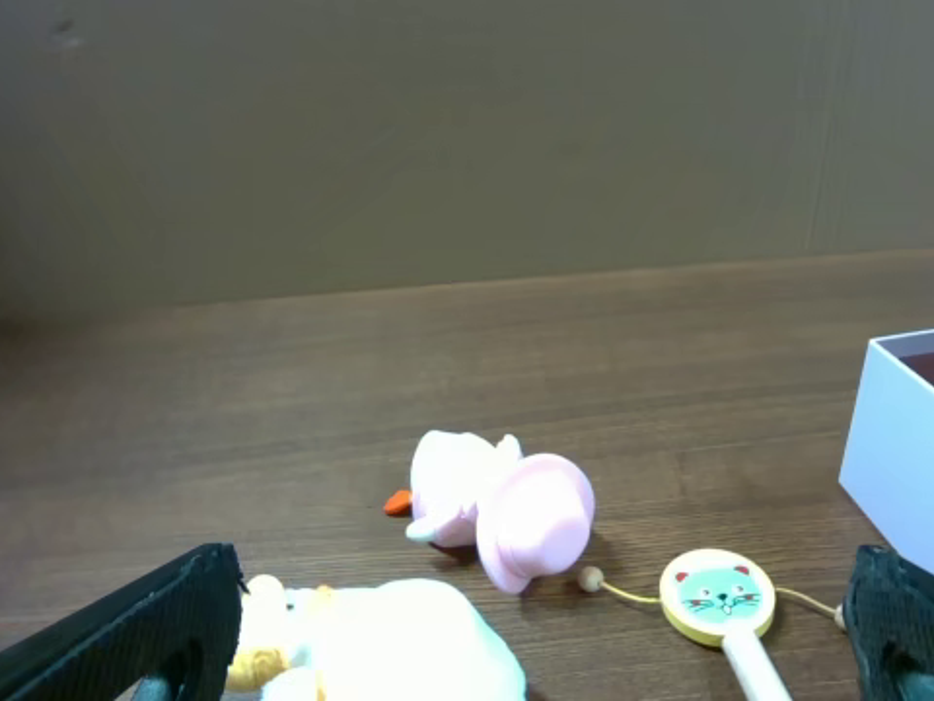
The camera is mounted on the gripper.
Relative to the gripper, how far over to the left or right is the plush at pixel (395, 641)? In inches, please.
left 2.0 inches

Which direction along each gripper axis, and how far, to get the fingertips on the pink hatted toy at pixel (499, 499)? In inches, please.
left 0.8 inches, down 4.3 inches and forward 6.0 inches

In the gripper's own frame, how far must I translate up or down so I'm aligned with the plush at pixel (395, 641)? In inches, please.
down 4.2 inches

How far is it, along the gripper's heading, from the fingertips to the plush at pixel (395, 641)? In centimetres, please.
about 7.5 centimetres

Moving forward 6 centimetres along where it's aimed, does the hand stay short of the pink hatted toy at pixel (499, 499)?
yes

